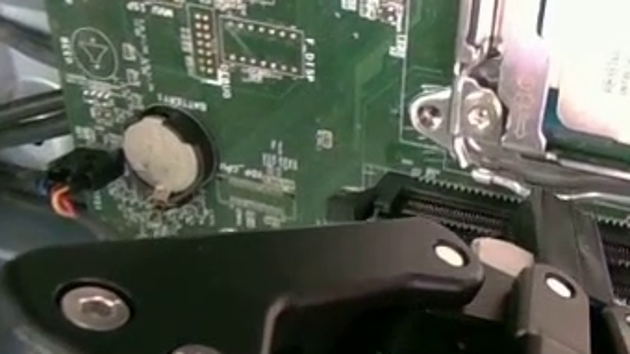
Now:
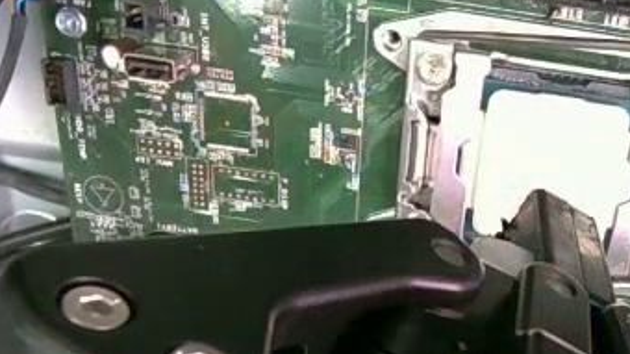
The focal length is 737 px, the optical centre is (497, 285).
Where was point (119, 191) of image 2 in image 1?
[112, 50]
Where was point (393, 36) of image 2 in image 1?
out of view
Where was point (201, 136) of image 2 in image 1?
out of view
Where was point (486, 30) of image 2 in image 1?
out of view
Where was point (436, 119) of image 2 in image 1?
out of view
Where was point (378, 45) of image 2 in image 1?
out of view
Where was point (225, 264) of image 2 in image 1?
on the gripper
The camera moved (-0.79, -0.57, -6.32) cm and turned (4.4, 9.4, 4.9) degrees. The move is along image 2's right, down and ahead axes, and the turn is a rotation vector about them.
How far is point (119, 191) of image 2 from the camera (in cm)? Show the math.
In image 1: (112, 50)
Lens distortion: small
Corrected for the turn = (112, 50) rotated by (-4.4, -9.4, -4.9) degrees = (-66, 131)
Shift in x = -66 − 119 = -185 px
Pixels from centre = -66 − 497 = -563 px
Depth = (focal length × move right − pixels from centre × move ahead) / shift = (737 × (-0.79) − (-563) × (-6.32)) / (-185) = (-582.23 − 3558.16) / (-185) = -4140.39 / (-185) = 22.4 cm
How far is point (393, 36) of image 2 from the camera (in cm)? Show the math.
In image 1: out of view, so can't triangulate
Depth by eye ≈ 19.9 cm
